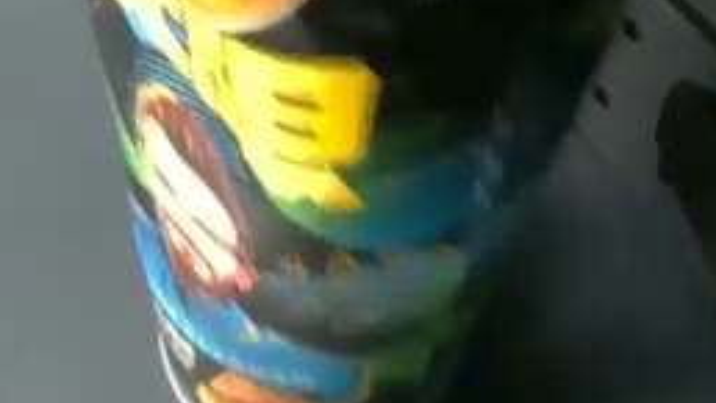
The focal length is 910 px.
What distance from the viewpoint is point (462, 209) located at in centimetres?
11.3

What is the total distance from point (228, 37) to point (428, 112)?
0.073 feet

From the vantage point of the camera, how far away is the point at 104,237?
0.764 feet

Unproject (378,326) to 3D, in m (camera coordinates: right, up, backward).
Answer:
(0.003, -0.018, -0.137)

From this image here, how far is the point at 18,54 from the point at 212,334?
145 mm

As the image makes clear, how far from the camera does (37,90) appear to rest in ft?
0.826

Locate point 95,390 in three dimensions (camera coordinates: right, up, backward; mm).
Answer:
(-63, -45, -215)

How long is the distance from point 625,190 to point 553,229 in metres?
0.022

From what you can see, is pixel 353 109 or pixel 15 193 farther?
pixel 15 193

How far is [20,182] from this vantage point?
0.781 ft

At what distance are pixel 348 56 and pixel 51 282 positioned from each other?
0.165m

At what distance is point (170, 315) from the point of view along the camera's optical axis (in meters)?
0.166

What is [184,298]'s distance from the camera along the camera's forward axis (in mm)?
151

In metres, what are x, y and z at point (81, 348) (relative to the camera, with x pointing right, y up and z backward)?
(-0.068, -0.036, -0.219)

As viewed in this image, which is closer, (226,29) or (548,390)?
(226,29)

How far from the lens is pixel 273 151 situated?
0.325 feet

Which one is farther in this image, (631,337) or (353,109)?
(631,337)

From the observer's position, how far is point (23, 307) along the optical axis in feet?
0.730

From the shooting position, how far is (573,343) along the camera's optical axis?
0.227 metres

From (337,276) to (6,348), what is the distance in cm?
13.0

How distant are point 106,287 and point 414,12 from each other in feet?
0.547
